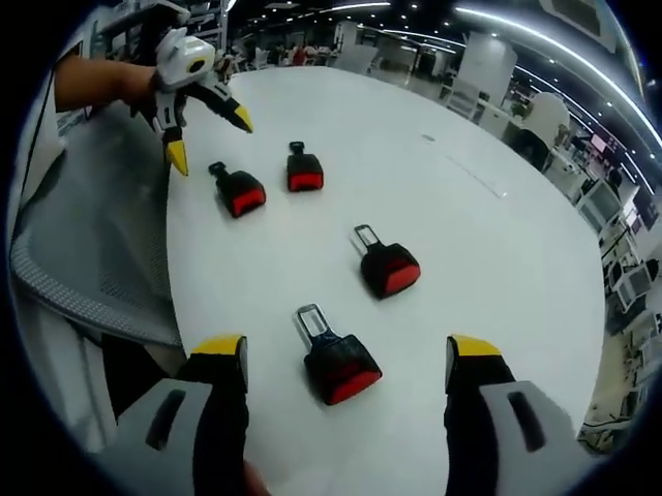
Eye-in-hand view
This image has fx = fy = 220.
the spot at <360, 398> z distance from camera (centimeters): 15.8
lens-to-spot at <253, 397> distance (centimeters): 14.5
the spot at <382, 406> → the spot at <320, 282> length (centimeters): 14.0
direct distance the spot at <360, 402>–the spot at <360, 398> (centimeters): 0.4
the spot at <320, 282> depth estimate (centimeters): 22.9
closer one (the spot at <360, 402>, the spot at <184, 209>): spot at <360, 402>
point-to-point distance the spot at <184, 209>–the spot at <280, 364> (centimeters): 26.0
